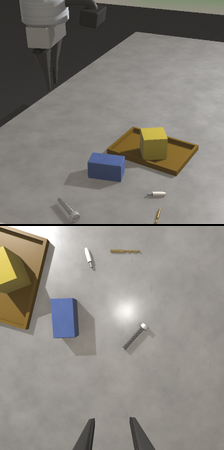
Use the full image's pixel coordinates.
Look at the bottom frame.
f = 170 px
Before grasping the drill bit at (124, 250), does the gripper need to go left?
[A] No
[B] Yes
[A] No
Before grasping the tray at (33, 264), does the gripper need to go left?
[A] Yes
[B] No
[A] Yes
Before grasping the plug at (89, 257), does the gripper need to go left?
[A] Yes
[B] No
[A] Yes
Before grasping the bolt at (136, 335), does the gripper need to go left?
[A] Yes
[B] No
[B] No
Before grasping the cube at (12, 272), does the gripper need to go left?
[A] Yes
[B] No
[A] Yes
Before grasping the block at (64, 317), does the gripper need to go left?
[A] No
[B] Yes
[B] Yes
